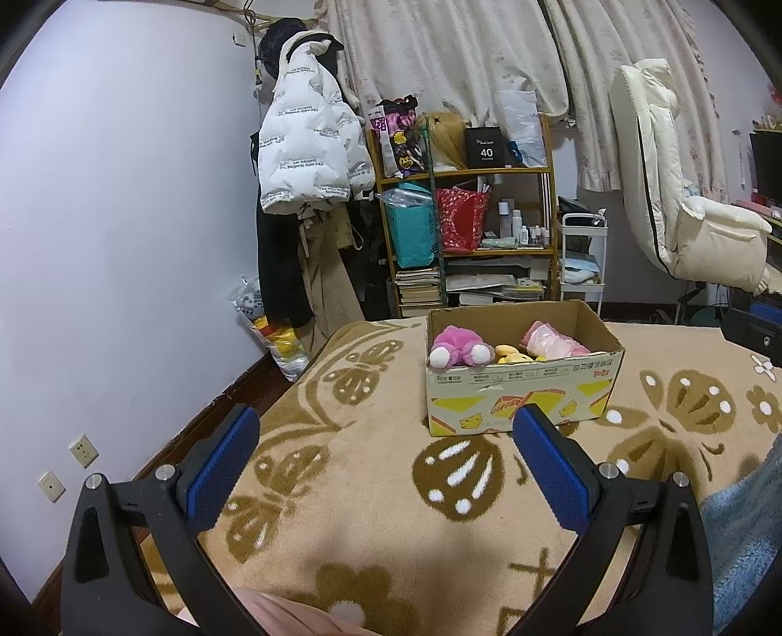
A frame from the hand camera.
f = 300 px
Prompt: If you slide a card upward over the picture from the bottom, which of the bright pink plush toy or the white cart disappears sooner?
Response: The bright pink plush toy

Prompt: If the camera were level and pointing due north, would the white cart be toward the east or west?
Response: East

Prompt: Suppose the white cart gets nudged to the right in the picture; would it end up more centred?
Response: No

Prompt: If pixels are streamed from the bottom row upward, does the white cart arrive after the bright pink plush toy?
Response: Yes

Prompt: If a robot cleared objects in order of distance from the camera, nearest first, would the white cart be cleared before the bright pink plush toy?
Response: No

